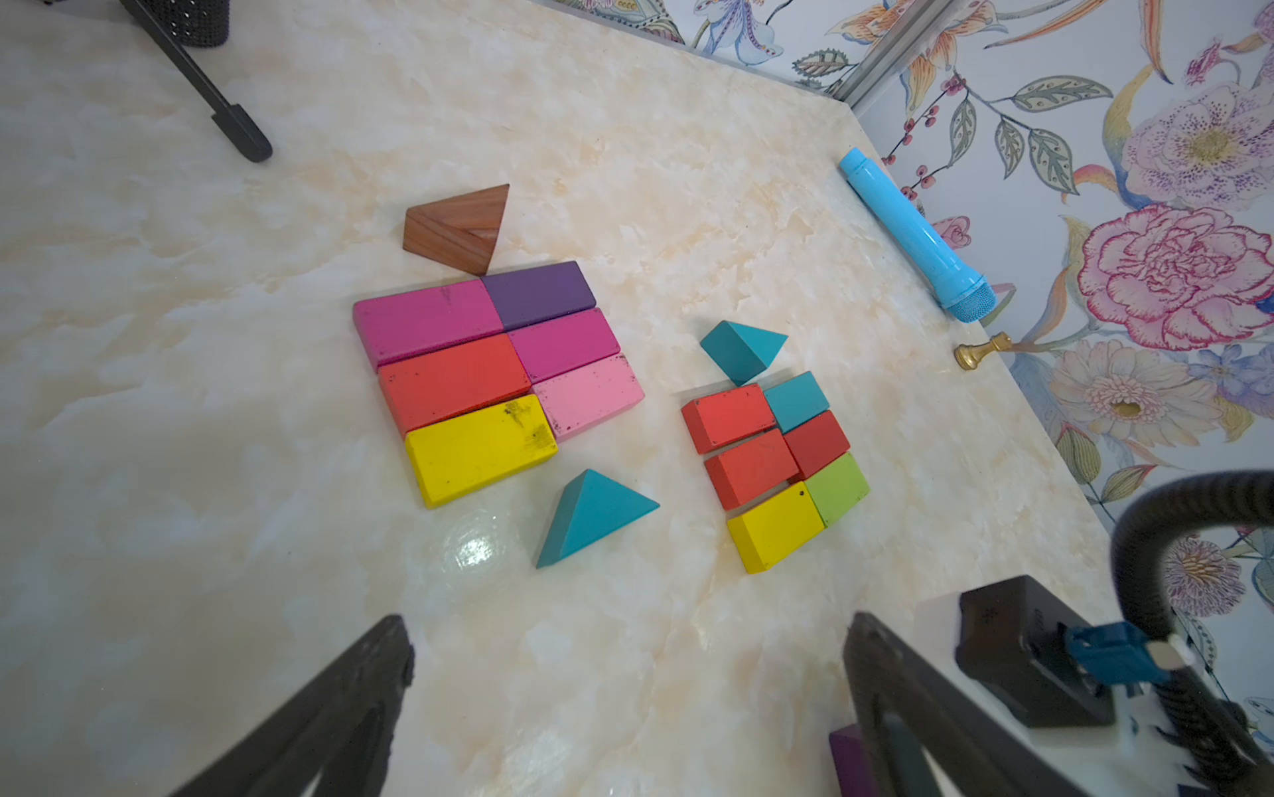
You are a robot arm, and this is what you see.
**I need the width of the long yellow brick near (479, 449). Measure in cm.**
3.1 centimeters.

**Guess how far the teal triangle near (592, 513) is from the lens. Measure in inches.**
7.6 inches.

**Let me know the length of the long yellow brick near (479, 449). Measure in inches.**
2.4 inches.

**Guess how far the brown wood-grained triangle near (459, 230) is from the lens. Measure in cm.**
22.0 centimeters.

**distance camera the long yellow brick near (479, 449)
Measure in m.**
0.196 meters.

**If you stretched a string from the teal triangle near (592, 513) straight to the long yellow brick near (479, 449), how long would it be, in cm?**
5.6 centimeters.

